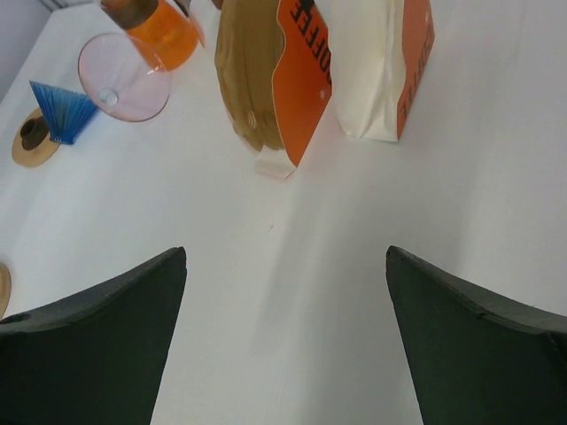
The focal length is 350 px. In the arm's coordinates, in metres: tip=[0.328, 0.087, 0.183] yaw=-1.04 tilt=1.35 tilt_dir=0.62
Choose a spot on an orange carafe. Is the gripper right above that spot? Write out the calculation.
Orange carafe: at (152, 21)
Going straight down, the gripper lands at: (363, 314)
Offset right in the image ≈ -0.219 m
Offset up in the image ≈ 0.373 m
Image right, in the arm's axes = (cos(yaw), sin(yaw)) = (cos(-1.04), sin(-1.04)) = (0.506, -0.862)
Image up, in the arm's axes = (-sin(yaw), cos(yaw)) = (0.862, 0.506)
Move = offset right × image right + offset up × image up = -0.219 × (0.506, -0.862) + 0.373 × (0.862, 0.506) = (0.211, 0.378) m
New position = tip + move = (0.328, 0.087) + (0.211, 0.378) = (0.539, 0.465) m
Length of the move = √(0.211² + 0.378²) = 0.433 m
Lined up (within 0.02 m)? 0.433 ≥ 0.02, so no
